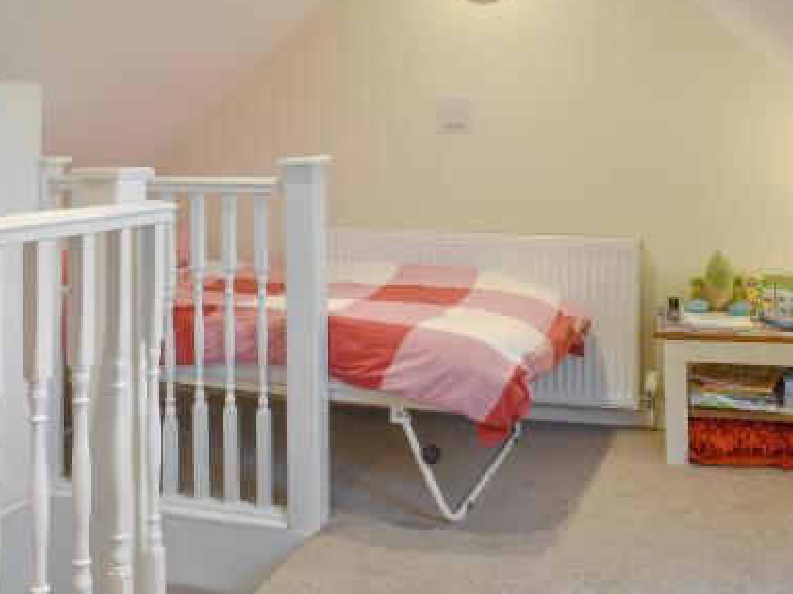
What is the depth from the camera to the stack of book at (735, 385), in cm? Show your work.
Edge pixels: (688, 386), (781, 391)
True size across the line of sight: about 30.7 cm
Apparent size = sqrt((781 - 688)^2 + (391 - 386)^2) = 93 px
Focal length: about 1030 px
Distance from the camera = focal length * true size / apparent size = 1030 * 30.7 / 93 = 340.0 cm
